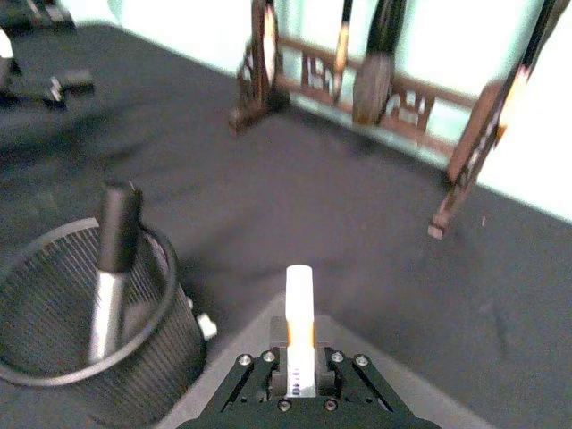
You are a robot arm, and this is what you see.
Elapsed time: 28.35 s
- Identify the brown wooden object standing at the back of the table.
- It is a wooden stand with brushes hanging from it.
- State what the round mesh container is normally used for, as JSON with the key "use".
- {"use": "holding pens and other stationery"}
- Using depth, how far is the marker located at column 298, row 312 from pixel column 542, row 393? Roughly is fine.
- 19 centimeters
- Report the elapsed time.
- 28.35 s
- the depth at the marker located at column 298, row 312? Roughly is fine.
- 15 centimeters
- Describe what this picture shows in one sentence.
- A robot gripper holds a white pen-like object above a dark cloth-covered table, with a black mesh cup on the left and a wooden rack of hanging brushes at the back.
